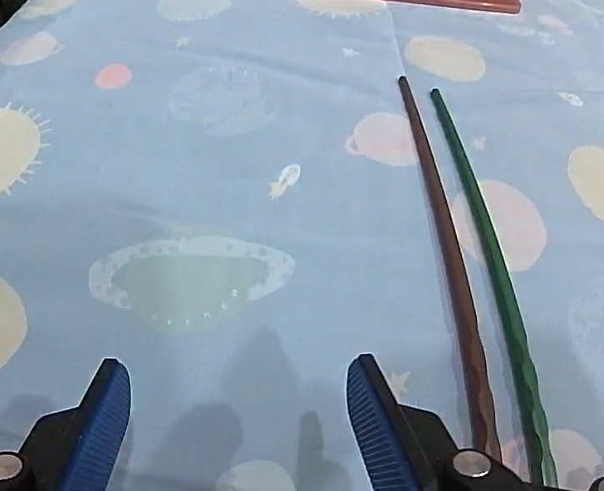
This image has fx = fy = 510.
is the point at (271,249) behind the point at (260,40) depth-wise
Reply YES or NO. NO
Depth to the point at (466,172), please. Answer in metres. 0.227
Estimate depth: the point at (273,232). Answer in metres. 0.200
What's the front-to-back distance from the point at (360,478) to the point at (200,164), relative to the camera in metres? 0.066
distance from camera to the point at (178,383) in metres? 0.162
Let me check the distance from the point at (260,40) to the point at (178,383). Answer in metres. 0.198
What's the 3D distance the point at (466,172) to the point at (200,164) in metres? 0.121
